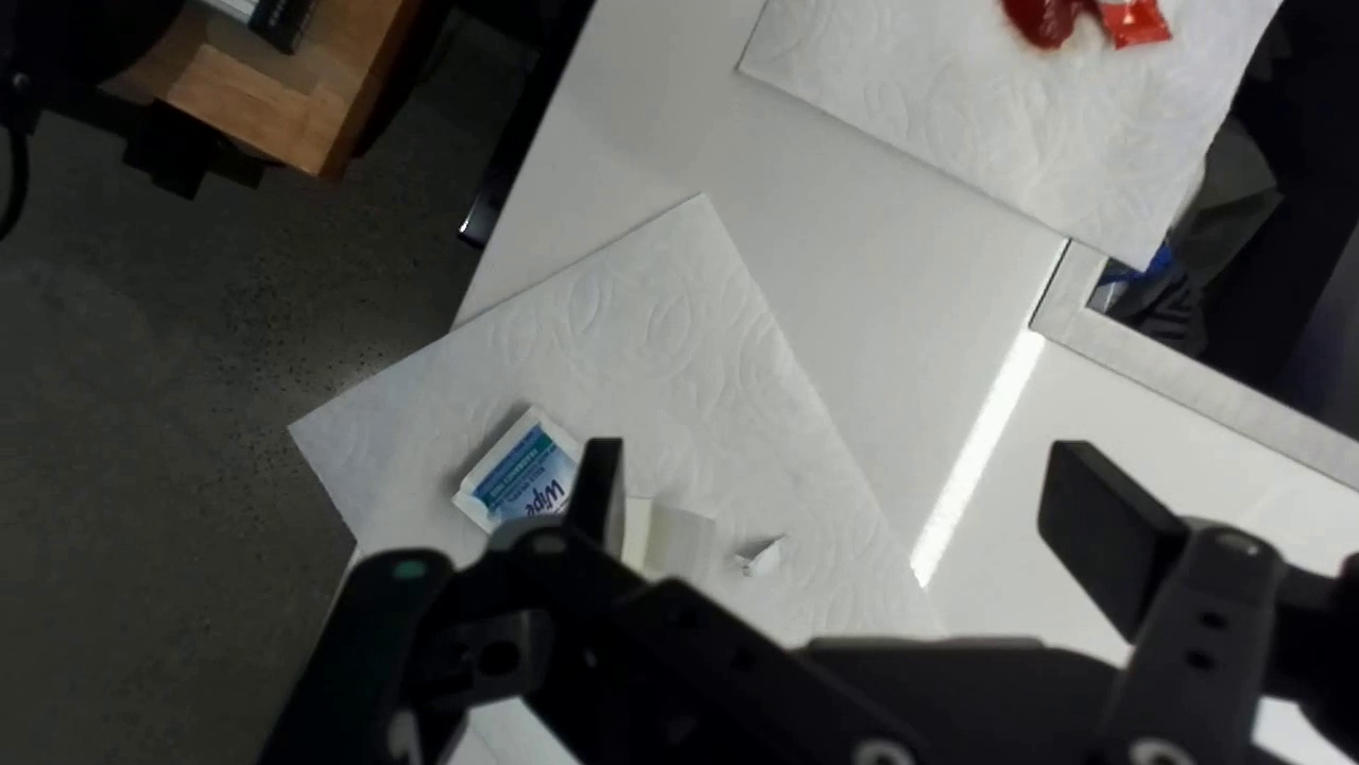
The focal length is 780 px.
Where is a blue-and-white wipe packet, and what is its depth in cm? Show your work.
Location: (516, 485)
Endpoints: (483, 527), (568, 434)
Size in pixels = √((568 − 483)² + (527 − 434)²) = 126 px
True size ≈ 4.8 cm
Distance = focal length × true size ÷ size in pixels = 780 × 4.8 ÷ 126 = 29.7 cm
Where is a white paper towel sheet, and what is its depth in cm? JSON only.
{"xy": [1073, 129], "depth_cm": 30.3}
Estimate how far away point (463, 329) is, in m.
0.29
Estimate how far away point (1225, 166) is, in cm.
52.9
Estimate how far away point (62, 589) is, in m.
1.22
